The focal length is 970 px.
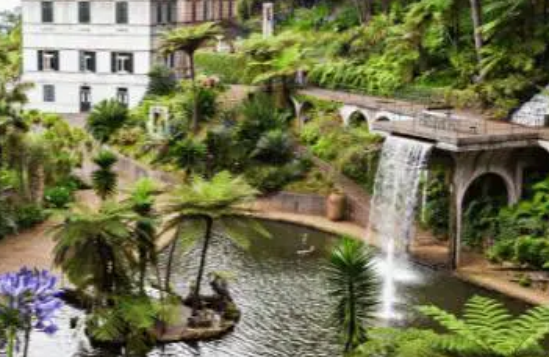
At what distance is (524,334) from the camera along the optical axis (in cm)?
903

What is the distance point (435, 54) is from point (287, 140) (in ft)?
18.0

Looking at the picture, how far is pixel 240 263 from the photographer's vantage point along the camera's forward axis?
63.7ft

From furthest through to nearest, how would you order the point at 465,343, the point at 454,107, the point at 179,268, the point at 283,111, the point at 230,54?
the point at 230,54 → the point at 283,111 → the point at 454,107 → the point at 179,268 → the point at 465,343

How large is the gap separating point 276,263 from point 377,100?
8635 millimetres

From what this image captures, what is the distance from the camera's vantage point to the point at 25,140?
907 inches

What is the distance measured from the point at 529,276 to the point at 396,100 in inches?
375

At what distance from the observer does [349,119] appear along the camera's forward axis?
2751cm

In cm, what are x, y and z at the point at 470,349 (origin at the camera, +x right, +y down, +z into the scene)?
(169, 149, 871)

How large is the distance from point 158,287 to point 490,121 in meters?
11.4

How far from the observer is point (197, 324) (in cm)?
1498

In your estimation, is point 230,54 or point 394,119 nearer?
point 394,119

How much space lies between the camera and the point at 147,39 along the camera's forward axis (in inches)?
1496

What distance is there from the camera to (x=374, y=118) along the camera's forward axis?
26162mm

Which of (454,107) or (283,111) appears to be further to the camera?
(283,111)

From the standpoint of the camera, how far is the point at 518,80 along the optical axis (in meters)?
24.1

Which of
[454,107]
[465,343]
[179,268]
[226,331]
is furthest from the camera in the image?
[454,107]

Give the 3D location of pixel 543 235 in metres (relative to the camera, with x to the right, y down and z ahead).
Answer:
(5.23, 1.12, 19.75)

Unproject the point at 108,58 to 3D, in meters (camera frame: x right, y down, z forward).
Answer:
(-6.65, -4.82, 38.40)

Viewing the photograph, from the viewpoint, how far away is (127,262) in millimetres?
14232

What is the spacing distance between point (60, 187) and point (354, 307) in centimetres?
1655

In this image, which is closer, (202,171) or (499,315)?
(499,315)

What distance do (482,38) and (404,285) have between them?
10.8 m
